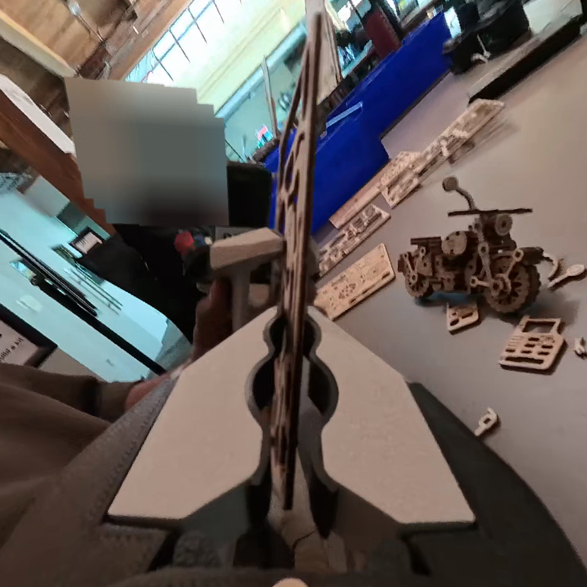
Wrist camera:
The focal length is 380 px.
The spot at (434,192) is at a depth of 46.7 centimetres.
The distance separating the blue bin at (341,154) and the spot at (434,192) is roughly 27.7 centimetres.
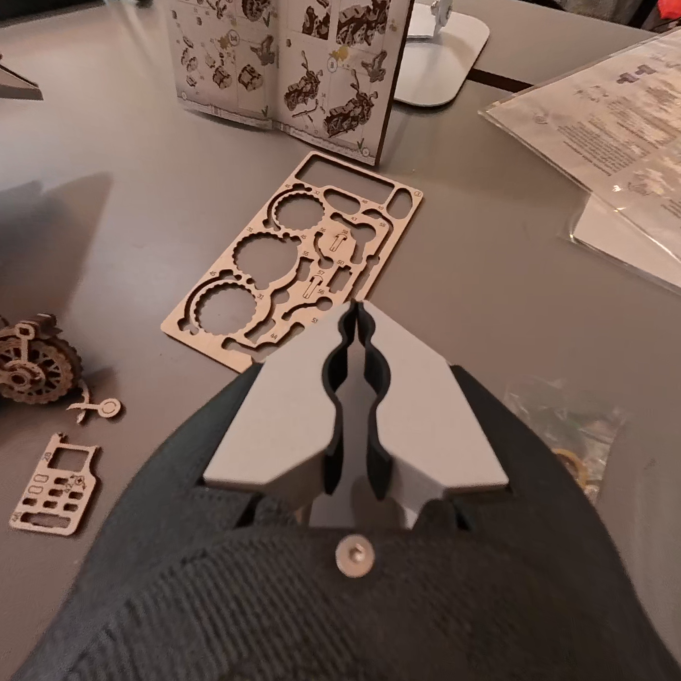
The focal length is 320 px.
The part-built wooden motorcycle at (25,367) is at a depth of 15.1 centimetres.
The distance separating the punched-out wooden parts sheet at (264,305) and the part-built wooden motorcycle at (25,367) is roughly 10.6 centimetres.
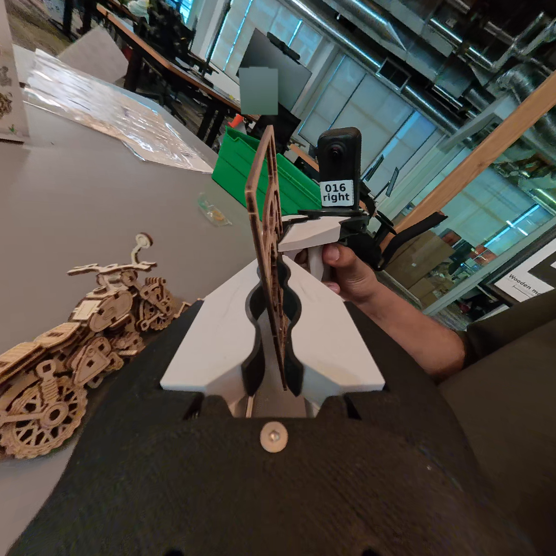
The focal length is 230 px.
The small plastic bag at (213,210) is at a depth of 38.9 centimetres.
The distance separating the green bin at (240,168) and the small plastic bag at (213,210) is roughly 13.1 centimetres.
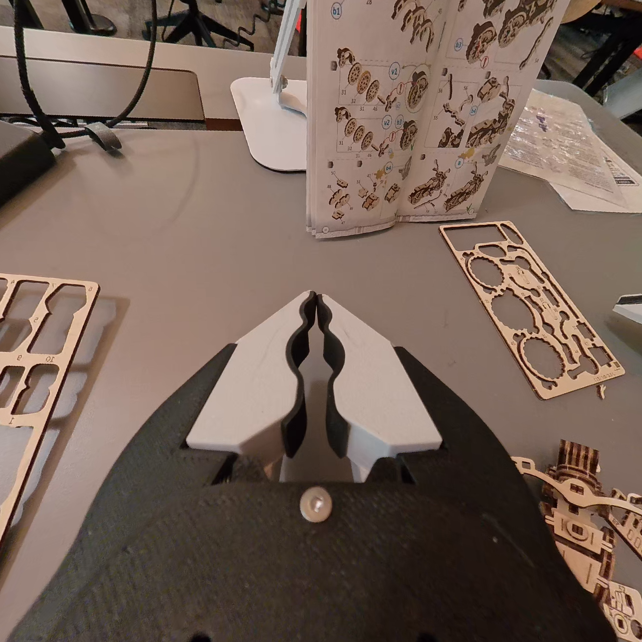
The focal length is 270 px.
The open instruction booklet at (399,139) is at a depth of 19.5 centimetres.
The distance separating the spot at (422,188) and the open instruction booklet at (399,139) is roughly 5.4 centimetres.
